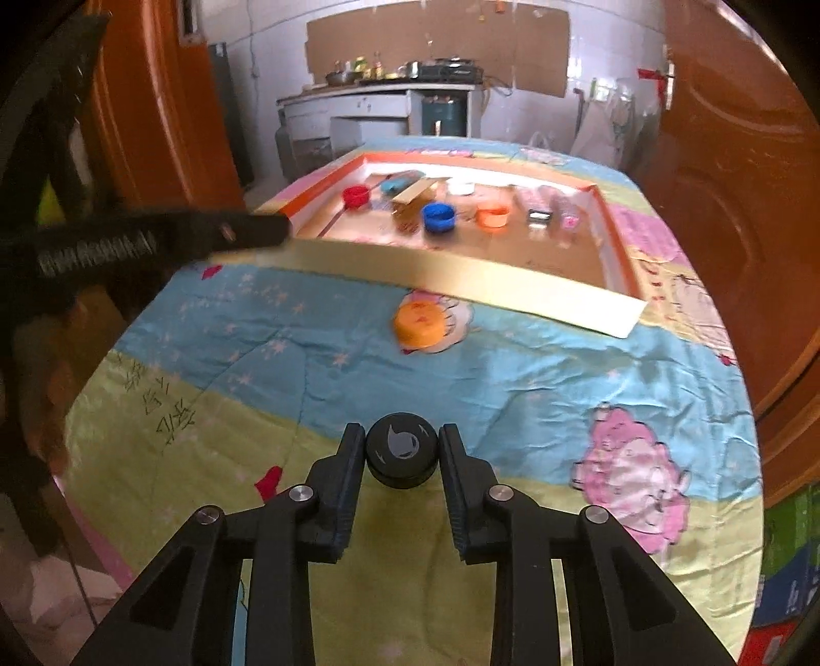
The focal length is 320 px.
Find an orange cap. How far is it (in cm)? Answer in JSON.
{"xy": [419, 320], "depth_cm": 18.1}
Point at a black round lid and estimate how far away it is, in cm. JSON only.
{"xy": [403, 444], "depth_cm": 11.6}
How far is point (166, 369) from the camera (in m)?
0.180
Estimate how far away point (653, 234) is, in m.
0.279
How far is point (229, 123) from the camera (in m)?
1.823
